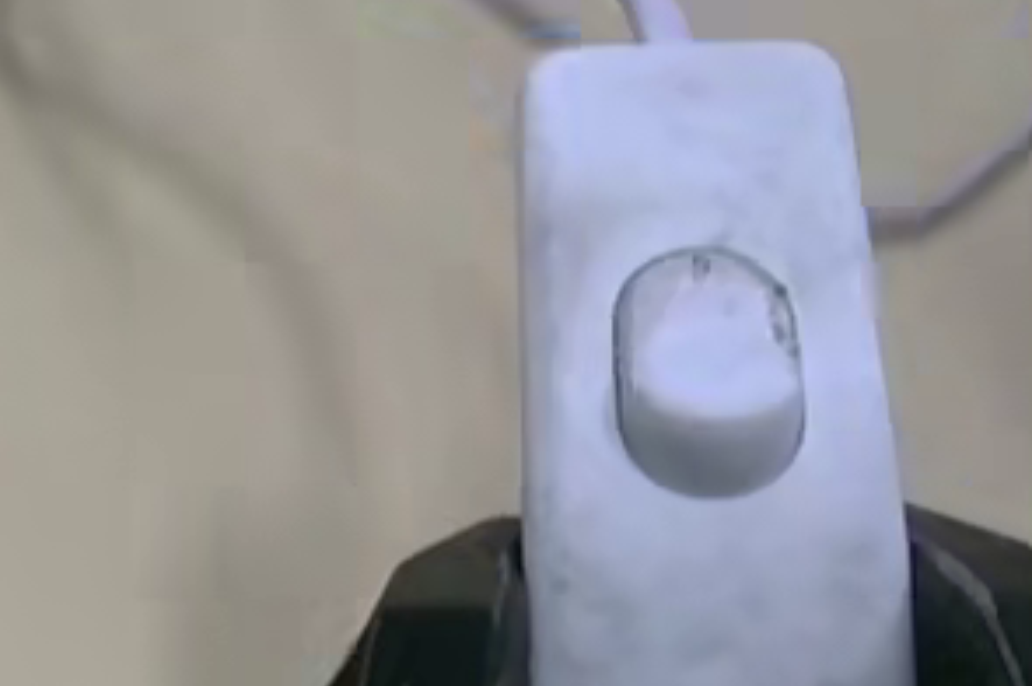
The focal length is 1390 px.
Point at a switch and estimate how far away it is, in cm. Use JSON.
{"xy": [708, 484], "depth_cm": 8.6}
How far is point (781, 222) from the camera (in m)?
0.094
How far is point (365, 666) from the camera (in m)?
0.073
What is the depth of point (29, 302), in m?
0.156
